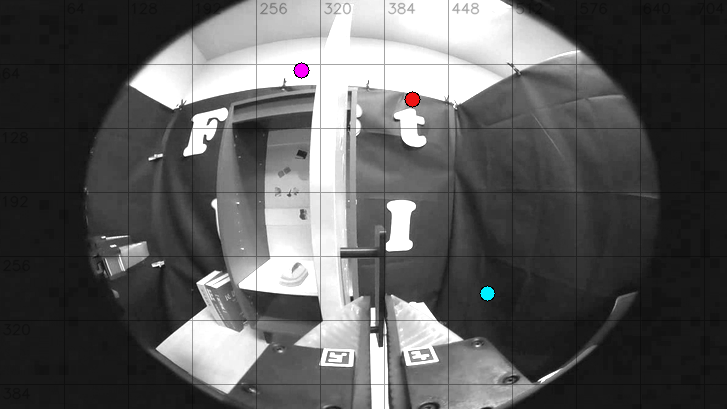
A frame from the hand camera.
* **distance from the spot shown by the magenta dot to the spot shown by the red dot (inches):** 27
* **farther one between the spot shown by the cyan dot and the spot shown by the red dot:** spot shown by the red dot
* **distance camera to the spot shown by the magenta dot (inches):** 32
